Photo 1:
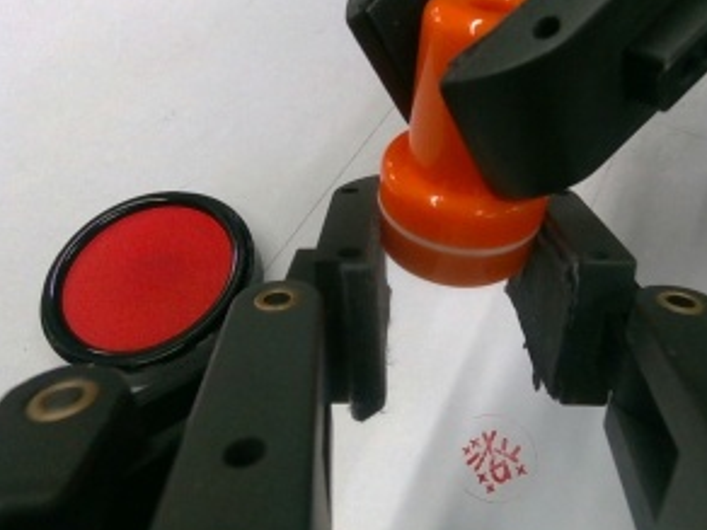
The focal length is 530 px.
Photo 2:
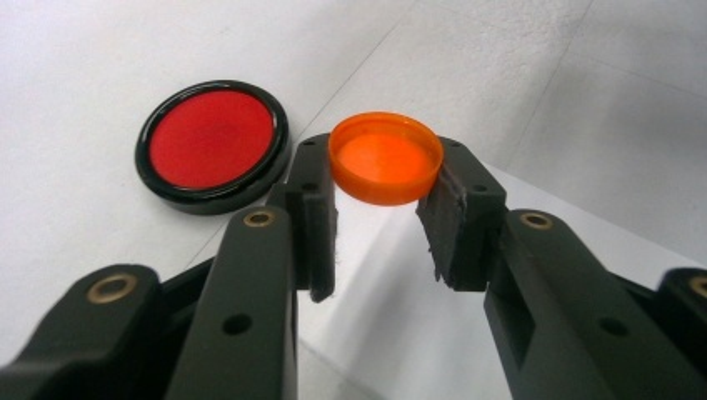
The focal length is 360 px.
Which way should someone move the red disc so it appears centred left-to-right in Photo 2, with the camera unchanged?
right
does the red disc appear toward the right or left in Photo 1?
left
